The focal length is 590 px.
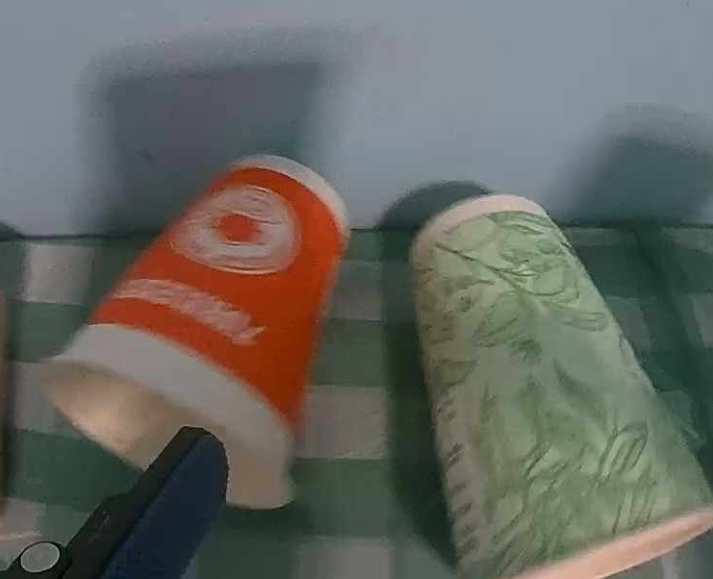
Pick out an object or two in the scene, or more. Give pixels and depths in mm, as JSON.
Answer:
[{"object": "orange cup", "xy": [223, 323], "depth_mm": 166}, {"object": "green cup", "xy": [550, 400], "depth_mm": 154}]

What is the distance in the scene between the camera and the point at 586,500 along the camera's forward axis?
0.437 ft

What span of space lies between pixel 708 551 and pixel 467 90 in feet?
0.69

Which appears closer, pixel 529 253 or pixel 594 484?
pixel 594 484

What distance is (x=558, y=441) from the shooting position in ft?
0.48

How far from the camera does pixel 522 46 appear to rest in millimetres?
188

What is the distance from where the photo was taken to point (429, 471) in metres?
0.22

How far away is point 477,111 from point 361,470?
0.473ft

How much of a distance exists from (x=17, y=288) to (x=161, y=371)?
15.7 centimetres

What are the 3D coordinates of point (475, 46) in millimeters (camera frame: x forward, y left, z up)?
(190, -39, 84)

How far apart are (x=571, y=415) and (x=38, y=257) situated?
0.816 feet

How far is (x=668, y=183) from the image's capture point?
9.92 inches

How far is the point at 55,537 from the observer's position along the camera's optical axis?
7.82 inches

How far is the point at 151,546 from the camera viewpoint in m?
0.08

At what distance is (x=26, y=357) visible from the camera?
0.24 meters

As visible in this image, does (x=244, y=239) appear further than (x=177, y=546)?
Yes

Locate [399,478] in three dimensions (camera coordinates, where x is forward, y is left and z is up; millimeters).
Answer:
(216, -15, -71)

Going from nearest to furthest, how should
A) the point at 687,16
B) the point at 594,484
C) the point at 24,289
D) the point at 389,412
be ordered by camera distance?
the point at 594,484 → the point at 687,16 → the point at 389,412 → the point at 24,289
